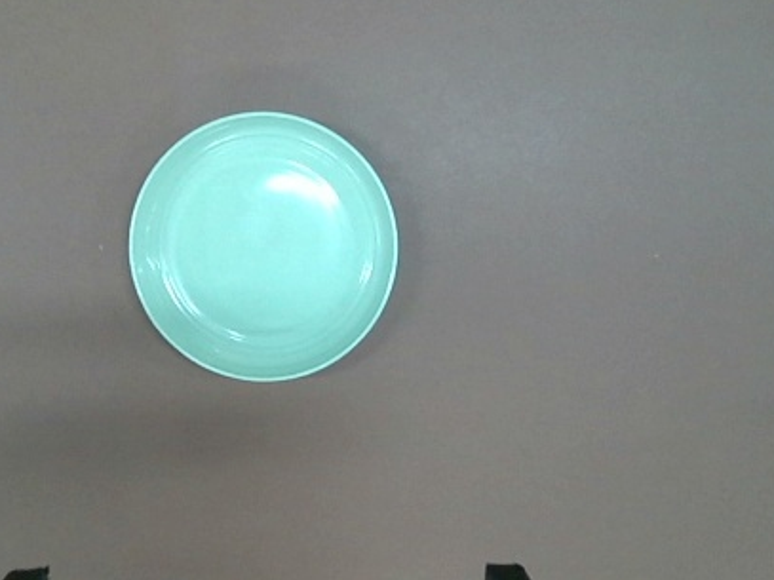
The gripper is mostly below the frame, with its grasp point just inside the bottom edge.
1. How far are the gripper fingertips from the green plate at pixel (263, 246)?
Around 414 millimeters, I'd say.
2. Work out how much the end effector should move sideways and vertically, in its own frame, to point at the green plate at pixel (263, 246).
The gripper should go 26 millimeters left and 62 millimeters up.
